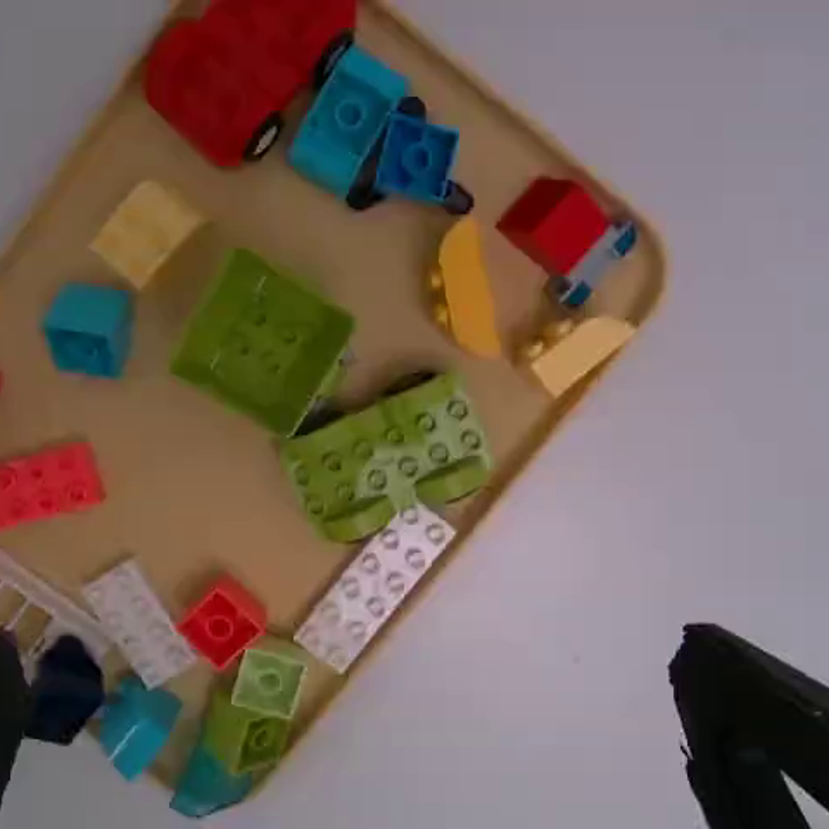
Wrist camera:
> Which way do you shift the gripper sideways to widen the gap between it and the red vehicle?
right
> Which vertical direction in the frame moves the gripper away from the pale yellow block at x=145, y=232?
down
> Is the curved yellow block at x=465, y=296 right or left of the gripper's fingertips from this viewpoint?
right
